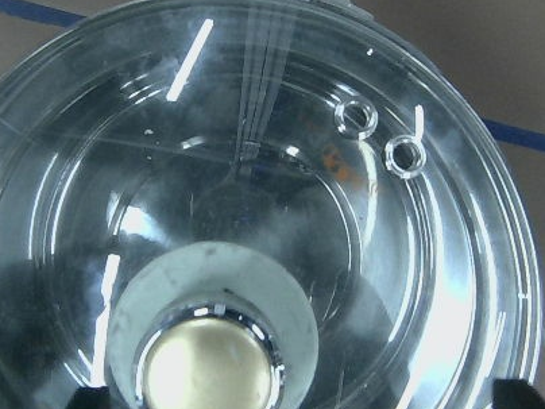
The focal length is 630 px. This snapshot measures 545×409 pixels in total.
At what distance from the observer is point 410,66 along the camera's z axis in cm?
23.3

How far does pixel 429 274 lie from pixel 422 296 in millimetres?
10

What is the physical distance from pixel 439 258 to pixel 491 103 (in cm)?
13.9

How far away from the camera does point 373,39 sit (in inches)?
9.09

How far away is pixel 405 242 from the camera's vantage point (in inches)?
10.79

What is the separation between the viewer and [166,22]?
0.753 feet

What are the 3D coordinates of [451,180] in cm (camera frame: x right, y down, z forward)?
(7.0, -1.0, 24.8)

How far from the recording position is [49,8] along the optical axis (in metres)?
0.346

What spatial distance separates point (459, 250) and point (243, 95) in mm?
109

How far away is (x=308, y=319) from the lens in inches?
8.07

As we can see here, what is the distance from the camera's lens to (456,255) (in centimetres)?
25.8

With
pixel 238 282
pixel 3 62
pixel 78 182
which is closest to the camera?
pixel 238 282

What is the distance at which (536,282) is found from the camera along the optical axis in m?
0.243

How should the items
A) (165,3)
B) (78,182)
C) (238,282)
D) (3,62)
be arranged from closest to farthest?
(238,282)
(165,3)
(78,182)
(3,62)

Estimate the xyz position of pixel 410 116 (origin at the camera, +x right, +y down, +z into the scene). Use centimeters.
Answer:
(5.4, -3.4, 24.5)

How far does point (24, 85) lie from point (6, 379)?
120 mm

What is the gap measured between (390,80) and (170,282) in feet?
0.377

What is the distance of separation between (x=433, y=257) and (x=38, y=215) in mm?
167

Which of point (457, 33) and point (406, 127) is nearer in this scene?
point (406, 127)

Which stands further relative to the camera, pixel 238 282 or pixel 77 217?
pixel 77 217

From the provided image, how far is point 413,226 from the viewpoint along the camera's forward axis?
0.269 m

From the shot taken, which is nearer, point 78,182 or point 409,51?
point 409,51

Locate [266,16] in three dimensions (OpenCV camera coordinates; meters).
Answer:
(-0.002, -0.070, 0.230)
